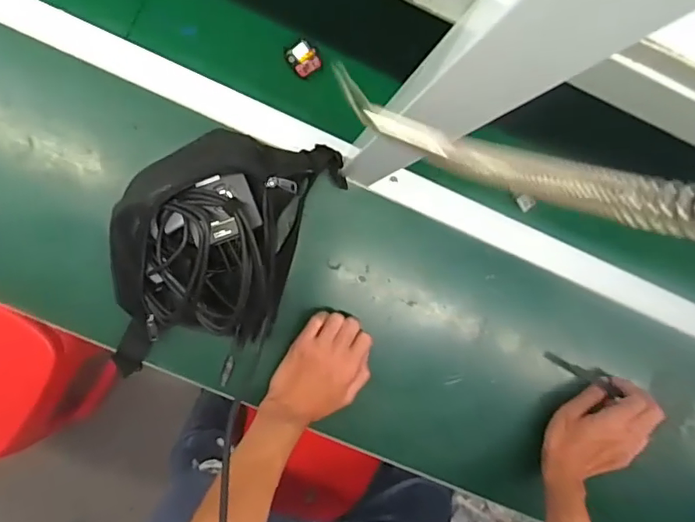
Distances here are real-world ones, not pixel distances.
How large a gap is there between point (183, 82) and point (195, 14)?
0.273ft

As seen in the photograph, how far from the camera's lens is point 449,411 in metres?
0.681

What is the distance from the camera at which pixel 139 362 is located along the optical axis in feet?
1.981

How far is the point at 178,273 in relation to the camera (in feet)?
1.742

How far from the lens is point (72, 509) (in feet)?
4.112

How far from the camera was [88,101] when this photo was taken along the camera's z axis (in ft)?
1.932

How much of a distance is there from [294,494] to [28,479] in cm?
73.0

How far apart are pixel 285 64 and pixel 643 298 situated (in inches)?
22.78

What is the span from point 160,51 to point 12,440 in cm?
71.7

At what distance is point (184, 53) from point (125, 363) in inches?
14.74

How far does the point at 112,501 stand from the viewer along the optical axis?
1.264 meters

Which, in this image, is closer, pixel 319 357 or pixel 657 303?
pixel 319 357

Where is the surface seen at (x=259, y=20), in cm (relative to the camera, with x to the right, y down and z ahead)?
(-10.4, -28.5, 60.5)

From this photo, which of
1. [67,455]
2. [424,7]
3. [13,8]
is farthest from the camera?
[67,455]

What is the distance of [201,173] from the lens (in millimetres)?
518

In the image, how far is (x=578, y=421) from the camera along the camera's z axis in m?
0.640

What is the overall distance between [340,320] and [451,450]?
23.2 cm

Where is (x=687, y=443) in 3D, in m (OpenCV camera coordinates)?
(0.464, 0.249, 0.756)

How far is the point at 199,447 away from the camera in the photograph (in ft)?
2.736

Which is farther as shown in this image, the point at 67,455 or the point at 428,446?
the point at 67,455

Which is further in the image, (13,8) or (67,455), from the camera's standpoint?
(67,455)

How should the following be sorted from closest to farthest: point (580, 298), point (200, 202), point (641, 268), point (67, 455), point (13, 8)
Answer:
point (200, 202) → point (13, 8) → point (580, 298) → point (641, 268) → point (67, 455)

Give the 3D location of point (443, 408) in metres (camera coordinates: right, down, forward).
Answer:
(0.120, 0.186, 0.681)
